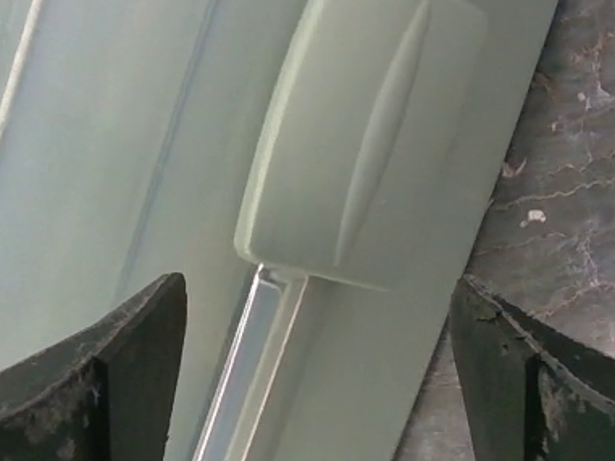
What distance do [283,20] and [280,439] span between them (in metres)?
0.134

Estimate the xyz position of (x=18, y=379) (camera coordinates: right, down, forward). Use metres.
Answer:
(-0.040, 0.021, 0.090)

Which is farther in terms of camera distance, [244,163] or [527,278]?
[527,278]

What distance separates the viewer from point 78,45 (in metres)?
0.162

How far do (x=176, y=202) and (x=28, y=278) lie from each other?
0.149 feet

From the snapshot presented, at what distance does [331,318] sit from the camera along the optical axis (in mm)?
210

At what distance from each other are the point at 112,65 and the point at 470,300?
110 millimetres

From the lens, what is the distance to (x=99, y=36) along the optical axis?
0.164 metres

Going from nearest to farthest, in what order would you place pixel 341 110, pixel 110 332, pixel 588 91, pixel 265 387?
pixel 110 332 < pixel 341 110 < pixel 265 387 < pixel 588 91

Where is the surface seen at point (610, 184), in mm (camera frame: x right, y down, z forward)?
(116, -18, 237)

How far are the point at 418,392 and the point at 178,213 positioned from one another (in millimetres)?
151

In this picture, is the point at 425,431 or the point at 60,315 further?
the point at 425,431

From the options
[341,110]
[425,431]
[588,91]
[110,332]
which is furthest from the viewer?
[425,431]

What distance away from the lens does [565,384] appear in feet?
0.274

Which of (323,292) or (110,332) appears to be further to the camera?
(323,292)

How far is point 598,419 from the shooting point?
0.071m

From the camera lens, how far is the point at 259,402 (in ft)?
0.641

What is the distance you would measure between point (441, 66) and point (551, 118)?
10.0 cm

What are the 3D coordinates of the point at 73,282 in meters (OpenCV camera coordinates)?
(-0.065, 0.015, 0.178)

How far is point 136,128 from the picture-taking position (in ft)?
0.581

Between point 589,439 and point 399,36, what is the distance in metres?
0.128

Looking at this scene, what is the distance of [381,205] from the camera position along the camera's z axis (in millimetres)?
184

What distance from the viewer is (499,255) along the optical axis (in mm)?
266
